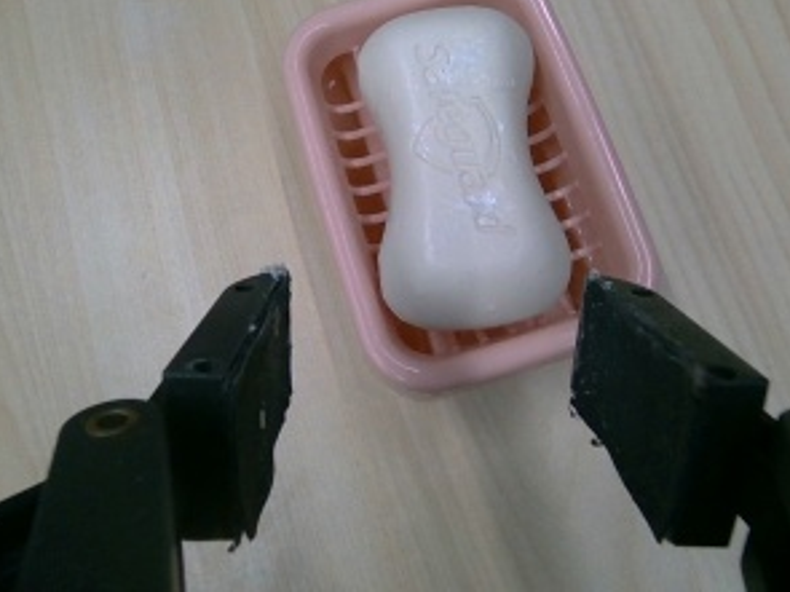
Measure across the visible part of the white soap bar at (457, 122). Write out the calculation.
True size ≈ 8.8 cm
Endpoints: (443, 10), (483, 327)
Apparent size = √((483 − 443)² + (327 − 10)²) = 320 px
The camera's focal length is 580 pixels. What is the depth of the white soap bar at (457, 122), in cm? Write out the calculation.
Distance = focal length × true size ÷ apparent size = 580 × 8.8 ÷ 320 = 15.9 cm
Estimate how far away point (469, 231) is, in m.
0.147
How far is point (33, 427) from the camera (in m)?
0.192
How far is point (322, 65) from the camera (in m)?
0.178
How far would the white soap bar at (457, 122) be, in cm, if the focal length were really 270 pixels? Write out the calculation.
Distance = focal length × true size ÷ apparent size = 270 × 8.8 ÷ 320 = 7.4 cm
